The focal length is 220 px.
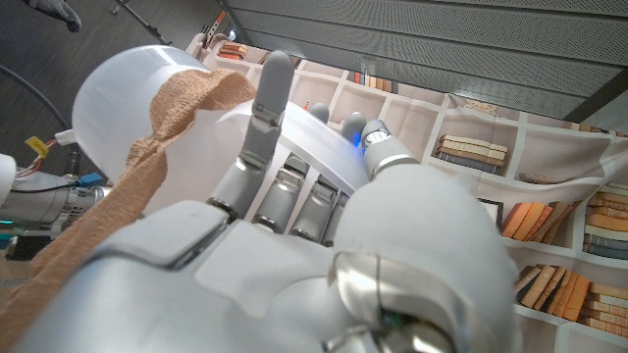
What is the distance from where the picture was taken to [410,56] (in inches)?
57.23

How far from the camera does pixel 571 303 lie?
0.463 metres

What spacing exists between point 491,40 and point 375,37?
0.655m

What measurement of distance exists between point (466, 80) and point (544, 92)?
1.259ft

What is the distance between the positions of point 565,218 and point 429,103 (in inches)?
16.08

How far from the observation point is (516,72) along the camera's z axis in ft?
3.895

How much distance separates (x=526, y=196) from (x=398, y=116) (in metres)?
0.366

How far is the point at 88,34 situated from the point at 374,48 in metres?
1.786

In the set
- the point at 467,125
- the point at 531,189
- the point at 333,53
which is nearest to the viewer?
the point at 531,189

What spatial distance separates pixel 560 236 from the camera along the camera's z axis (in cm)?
49.7

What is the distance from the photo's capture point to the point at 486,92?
1398 millimetres

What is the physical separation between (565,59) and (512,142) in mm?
920

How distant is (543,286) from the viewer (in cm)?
47.7

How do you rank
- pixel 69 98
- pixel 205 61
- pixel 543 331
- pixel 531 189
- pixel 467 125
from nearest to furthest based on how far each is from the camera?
pixel 543 331, pixel 531 189, pixel 467 125, pixel 205 61, pixel 69 98

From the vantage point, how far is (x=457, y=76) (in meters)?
1.402

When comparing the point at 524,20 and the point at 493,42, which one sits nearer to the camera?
the point at 524,20

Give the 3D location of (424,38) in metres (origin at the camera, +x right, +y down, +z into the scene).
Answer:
(0.631, -0.798, 1.299)

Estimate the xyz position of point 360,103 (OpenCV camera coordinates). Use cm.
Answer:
(13.8, -24.2, 71.4)

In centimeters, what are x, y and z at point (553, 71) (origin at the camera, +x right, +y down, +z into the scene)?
(118.2, -52.2, 109.5)

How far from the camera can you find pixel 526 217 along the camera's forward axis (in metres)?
0.487

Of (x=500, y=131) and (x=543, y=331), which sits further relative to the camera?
(x=500, y=131)

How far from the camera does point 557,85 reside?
113.7 cm

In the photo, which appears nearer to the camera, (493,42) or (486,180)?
(486,180)
